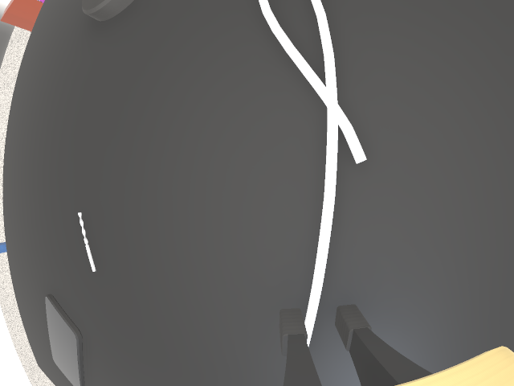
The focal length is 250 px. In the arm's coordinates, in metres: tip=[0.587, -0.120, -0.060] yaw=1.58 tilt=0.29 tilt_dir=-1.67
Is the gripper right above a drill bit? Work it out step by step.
Drill bit: pixel (87, 245)
Going straight down, the gripper lands at: (319, 311)
Offset right in the image: about -0.174 m
Offset up in the image: about 0.016 m
Image right, in the arm's axes = (cos(yaw), sin(yaw)) = (cos(1.58), sin(1.58)) = (-0.009, 1.000)
Image up, in the arm's axes = (-sin(yaw), cos(yaw)) = (-1.000, -0.009)
Move = offset right * image right + offset up * image up = -0.174 * (-0.009, 1.000) + 0.016 * (-1.000, -0.009) = (-0.014, -0.174) m
Target = tip + move = (0.587, -0.120) + (-0.014, -0.174) = (0.573, -0.294) m
Distance to move = sqrt((-0.014)^2 + (-0.174)^2) = 0.175 m
Lined up (within 0.02 m)? 0.175 >= 0.02, so no
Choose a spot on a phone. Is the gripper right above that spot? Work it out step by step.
Phone: pixel (65, 342)
Going straight down, the gripper lands at: (319, 311)
Offset right in the image: about -0.263 m
Offset up in the image: about -0.115 m
Image right, in the arm's axes = (cos(yaw), sin(yaw)) = (cos(1.58), sin(1.58)) = (-0.009, 1.000)
Image up, in the arm's axes = (-sin(yaw), cos(yaw)) = (-1.000, -0.009)
Move = offset right * image right + offset up * image up = -0.263 * (-0.009, 1.000) + (-0.115) * (-1.000, -0.009) = (0.117, -0.262) m
Target = tip + move = (0.587, -0.120) + (0.117, -0.262) = (0.704, -0.382) m
Distance to move = sqrt(0.117^2 + (-0.262)^2) = 0.287 m
Lined up (within 0.02 m)? 0.287 >= 0.02, so no
